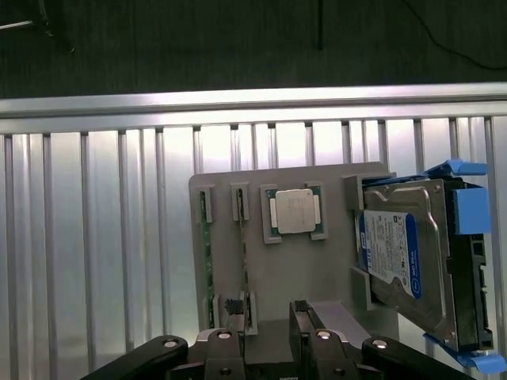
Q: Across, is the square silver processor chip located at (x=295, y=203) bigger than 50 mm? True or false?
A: false
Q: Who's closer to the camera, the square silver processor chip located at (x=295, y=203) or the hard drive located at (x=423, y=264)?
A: the hard drive
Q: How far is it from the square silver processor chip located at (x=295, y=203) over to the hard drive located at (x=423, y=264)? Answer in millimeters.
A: roughly 134 mm
